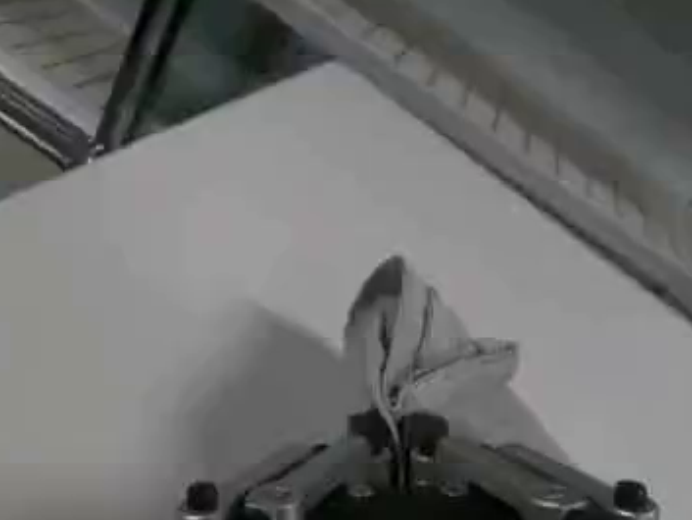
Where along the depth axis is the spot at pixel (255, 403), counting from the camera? about 10.2in
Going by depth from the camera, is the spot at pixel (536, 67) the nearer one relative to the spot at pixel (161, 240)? no
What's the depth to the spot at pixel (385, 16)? about 43.3in
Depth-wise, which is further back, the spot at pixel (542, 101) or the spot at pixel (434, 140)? the spot at pixel (542, 101)
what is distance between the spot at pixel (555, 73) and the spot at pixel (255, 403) about 44.3in
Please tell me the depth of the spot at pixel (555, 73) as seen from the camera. about 47.8in
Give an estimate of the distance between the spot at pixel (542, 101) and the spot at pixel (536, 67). about 2.5in
